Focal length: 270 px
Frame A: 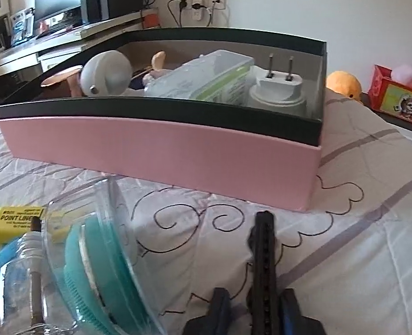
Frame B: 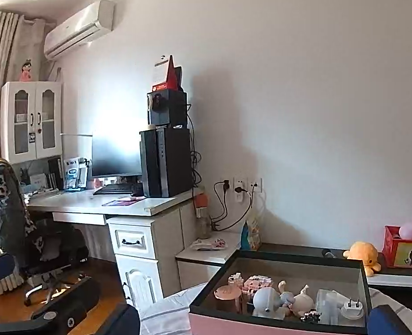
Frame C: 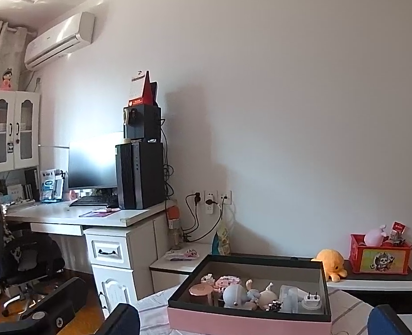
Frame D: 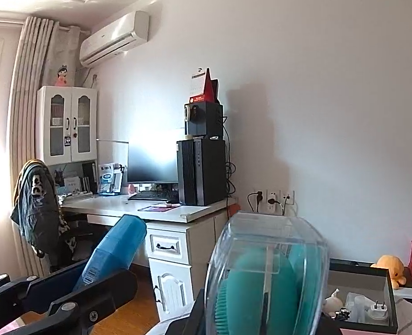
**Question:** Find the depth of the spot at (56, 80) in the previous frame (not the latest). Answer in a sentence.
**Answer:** That's 85.8 inches.

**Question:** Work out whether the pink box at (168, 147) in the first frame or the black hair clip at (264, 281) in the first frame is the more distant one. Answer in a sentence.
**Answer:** I'd go with the pink box.

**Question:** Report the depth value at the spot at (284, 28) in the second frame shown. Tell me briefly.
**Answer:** 56.7 inches from the camera.

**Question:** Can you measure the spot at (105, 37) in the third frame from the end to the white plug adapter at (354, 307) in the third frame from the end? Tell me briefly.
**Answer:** About 96.0 inches, straight-line.

